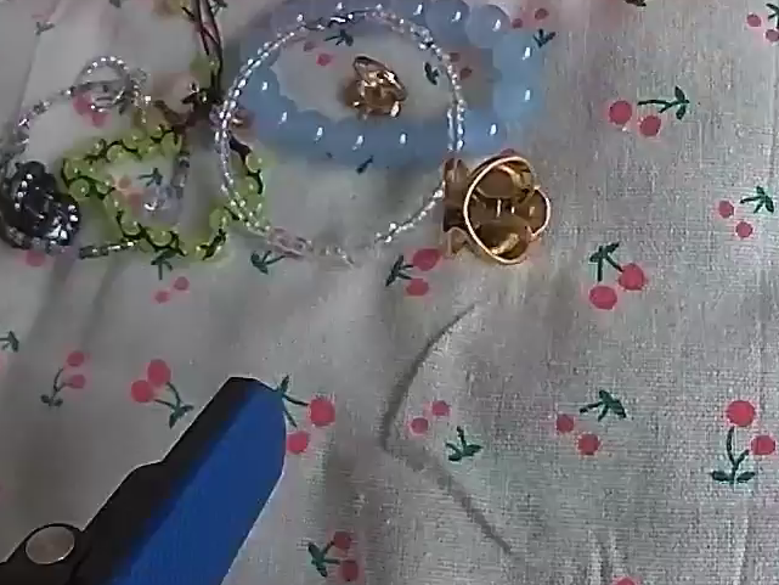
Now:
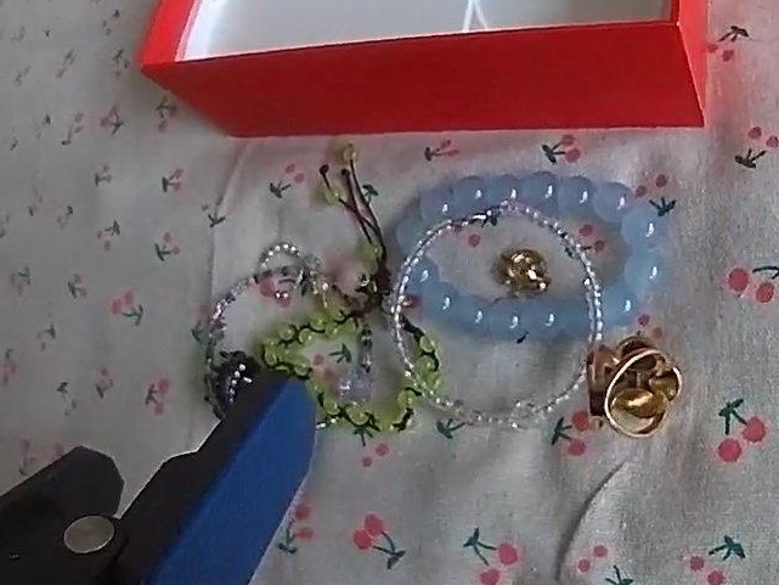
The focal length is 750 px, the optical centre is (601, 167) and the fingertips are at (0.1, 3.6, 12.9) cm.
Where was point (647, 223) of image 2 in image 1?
[522, 49]
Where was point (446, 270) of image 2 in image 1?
[288, 85]
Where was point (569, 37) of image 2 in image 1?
out of view
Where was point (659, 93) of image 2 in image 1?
out of view
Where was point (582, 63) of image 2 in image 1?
out of view
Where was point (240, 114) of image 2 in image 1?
out of view
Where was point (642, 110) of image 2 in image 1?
out of view
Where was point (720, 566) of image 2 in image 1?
[594, 428]
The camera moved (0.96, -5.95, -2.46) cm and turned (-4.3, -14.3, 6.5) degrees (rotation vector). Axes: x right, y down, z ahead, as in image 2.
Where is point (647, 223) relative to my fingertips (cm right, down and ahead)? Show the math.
In image 1: (522, 49)
Lens distortion: small
With the camera's turn undone = (522, 49) rotated by (4.3, 14.3, -6.5) degrees = (694, -11)
Parallax in y = -11 - 223 = -234 px
Pixels from centre = -11 - 167 = -178 px
Depth = (focal length · move down - pixels from centre · move ahead) / parallax = (750 · (-5.95) - (-178) · (-2.46)) / (-234) = (-4462.5 - 437.88) / (-234) = -4900.38 / (-234) = 20.9 cm
Right of the camera = (x - centre x) · depth / focal length = (647 - 601) · 20.9 / 750 = 1.3 cm
Down from the camera = (y - centre y) · depth / focal length = (223 - 167) · 20.9 / 750 = 1.6 cm
Offset = (right, down, depth) - fingertips = (1.3, 1.6, 20.9) - (0.1, 3.6, 12.9) = (1.2, -2.0, 8.0) cm
Is that point where the fingertips would close? no
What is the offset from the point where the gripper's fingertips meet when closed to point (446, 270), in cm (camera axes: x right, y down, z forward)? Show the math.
In image 1: (288, 85)
Lens distortion: large, but it mostly cancels out here
With the camera's turn undone = (288, 85) rotated by (4.3, 14.3, -6.5) degrees = (479, 59)
Parallax in y = 59 - 270 = -211 px
Pixels from centre = 59 - 167 = -108 px
Depth = (focal length · move down - pixels from centre · move ahead) / parallax = (750 · (-5.95) - (-108) · (-2.46)) / (-211) = (-4462.5 - 265.68) / (-211) = -4728.18 / (-211) = 22.4 cm
Right of the camera = (x - centre x) · depth / focal length = (446 - 601) · 22.4 / 750 = -4.6 cm
Down from the camera = (y - centre y) · depth / focal length = (270 - 167) · 22.4 / 750 = 3.1 cm
Offset = (right, down, depth) - fingertips = (-4.6, 3.1, 22.4) - (0.1, 3.6, 12.9) = (-4.7, -0.5, 9.5) cm
Is that point where the fingertips would close? no
